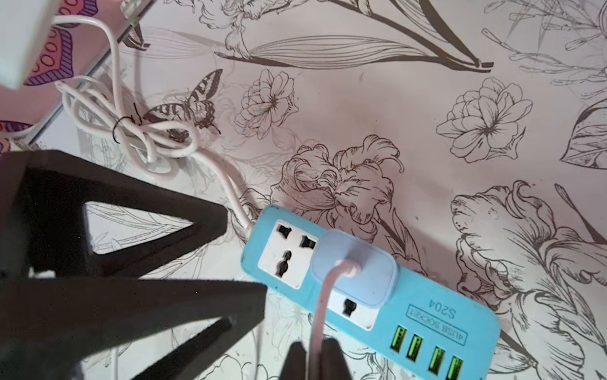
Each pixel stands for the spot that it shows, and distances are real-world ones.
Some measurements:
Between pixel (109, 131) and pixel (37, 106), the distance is 178 mm.
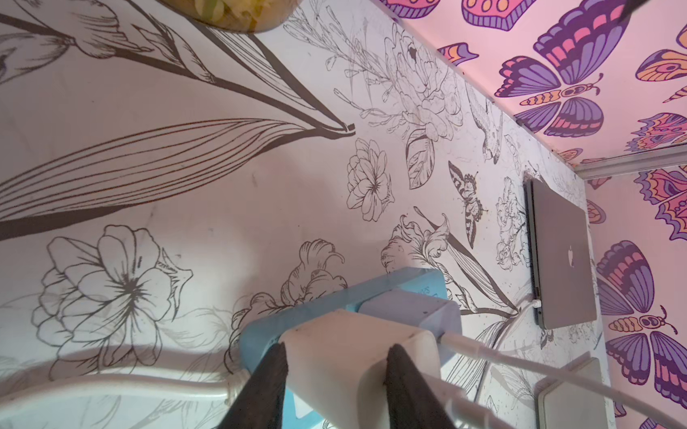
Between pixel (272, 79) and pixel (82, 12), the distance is 96 mm.
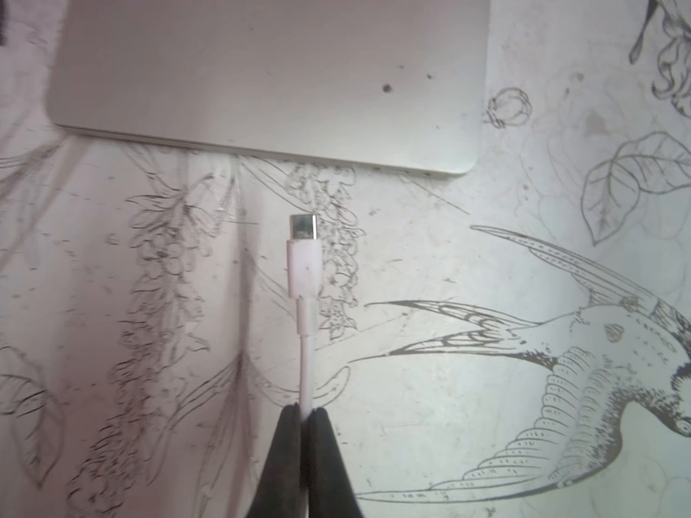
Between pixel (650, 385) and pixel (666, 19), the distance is 172 mm.
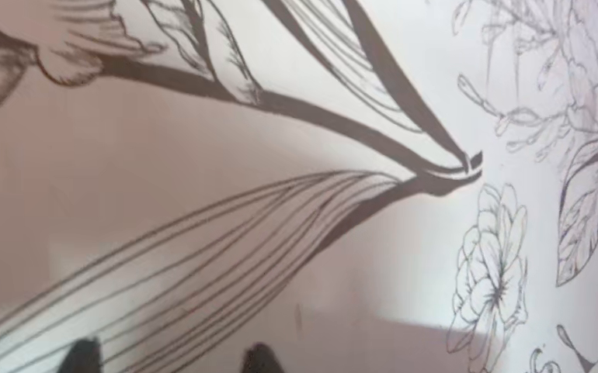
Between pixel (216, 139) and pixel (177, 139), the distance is 12 mm.
